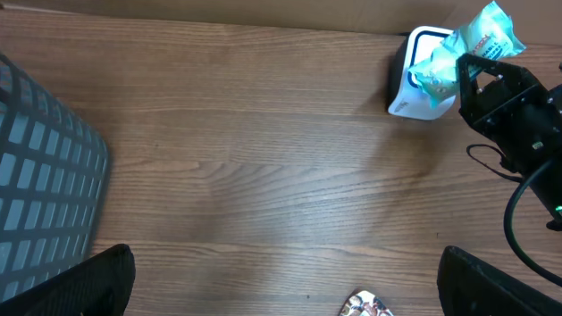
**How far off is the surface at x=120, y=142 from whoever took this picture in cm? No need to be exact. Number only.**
46

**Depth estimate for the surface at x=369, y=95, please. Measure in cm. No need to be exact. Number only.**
50

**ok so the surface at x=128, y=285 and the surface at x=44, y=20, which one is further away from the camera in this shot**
surface at x=44, y=20

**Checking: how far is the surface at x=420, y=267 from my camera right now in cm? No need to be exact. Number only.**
44

